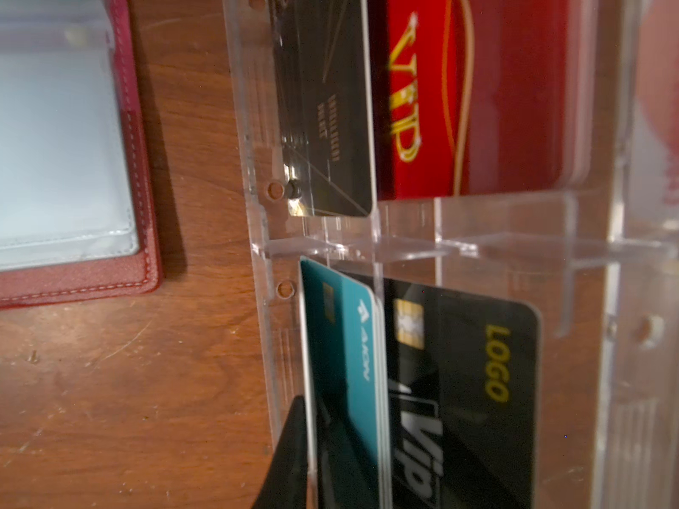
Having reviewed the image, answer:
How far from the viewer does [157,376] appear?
107 mm

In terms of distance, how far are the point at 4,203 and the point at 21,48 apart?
44 millimetres

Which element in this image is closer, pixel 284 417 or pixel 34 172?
pixel 34 172

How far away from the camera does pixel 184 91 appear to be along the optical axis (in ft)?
0.313

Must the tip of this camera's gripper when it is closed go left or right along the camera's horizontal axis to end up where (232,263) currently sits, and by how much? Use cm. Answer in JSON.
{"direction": "left", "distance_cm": 3.2}

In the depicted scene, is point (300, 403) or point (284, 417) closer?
point (300, 403)

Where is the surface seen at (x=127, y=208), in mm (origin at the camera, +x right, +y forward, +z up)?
(-70, 87, 14)

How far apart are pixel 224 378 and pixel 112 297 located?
5.1 cm

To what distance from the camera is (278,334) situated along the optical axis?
0.116 meters

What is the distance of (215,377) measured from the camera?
0.113 metres

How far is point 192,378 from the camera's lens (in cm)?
11.1

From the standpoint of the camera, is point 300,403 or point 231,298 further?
point 231,298

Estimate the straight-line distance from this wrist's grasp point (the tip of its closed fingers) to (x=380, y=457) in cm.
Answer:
3.5

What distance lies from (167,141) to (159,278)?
0.152ft

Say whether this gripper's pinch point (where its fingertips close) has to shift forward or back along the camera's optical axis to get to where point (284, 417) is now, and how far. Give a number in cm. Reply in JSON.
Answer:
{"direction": "forward", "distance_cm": 2.7}

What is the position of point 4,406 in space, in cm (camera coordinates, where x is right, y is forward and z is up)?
(-12.3, 9.4, -5.3)

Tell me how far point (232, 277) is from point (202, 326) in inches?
0.86

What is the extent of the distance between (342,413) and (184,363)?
7.0 cm

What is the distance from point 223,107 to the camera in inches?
3.91

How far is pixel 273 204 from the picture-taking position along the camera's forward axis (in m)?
0.107

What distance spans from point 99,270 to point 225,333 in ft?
0.159

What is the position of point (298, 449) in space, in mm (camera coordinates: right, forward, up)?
(-10, 70, -44)

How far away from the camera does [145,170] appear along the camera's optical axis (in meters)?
0.093

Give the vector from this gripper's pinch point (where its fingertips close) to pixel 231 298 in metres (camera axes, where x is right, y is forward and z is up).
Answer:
(-0.033, 0.015, 0.032)

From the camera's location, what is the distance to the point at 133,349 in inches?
4.06
